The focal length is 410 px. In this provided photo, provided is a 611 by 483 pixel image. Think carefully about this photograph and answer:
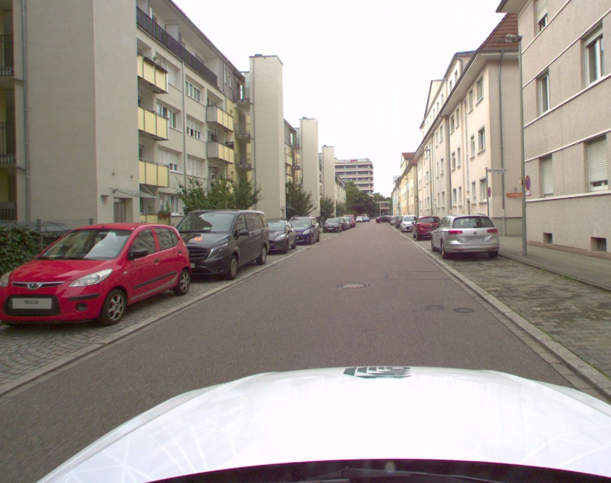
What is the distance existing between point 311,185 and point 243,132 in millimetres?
21292

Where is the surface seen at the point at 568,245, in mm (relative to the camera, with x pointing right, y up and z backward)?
(8498, -152, -11922)

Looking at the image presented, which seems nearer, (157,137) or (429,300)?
(429,300)

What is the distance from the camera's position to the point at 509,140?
823 inches

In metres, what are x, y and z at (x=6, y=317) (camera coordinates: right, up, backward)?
(-4.04, -1.01, -6.49)

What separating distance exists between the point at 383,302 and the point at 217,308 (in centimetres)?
292

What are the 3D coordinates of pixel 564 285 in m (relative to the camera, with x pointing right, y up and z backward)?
(5.03, -0.87, -7.23)

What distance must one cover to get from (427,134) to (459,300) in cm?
3963

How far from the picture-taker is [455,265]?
1113 cm

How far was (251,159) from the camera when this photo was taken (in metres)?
37.9

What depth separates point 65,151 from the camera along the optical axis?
14103 millimetres

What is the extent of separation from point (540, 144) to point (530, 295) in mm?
9602

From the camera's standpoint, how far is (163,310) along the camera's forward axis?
7673mm

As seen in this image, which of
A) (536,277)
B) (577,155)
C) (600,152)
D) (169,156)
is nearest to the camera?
(536,277)

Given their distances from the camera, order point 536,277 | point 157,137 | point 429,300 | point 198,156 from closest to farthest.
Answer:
1. point 429,300
2. point 536,277
3. point 157,137
4. point 198,156

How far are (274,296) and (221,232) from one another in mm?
3814

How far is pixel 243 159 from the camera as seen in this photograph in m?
41.6

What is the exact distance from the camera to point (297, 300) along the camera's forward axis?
748cm

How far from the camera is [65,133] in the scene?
46.1 ft

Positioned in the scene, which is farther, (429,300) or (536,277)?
(536,277)

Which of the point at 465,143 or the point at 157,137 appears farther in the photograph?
the point at 465,143

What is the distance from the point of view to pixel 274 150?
37506mm

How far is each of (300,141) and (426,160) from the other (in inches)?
837
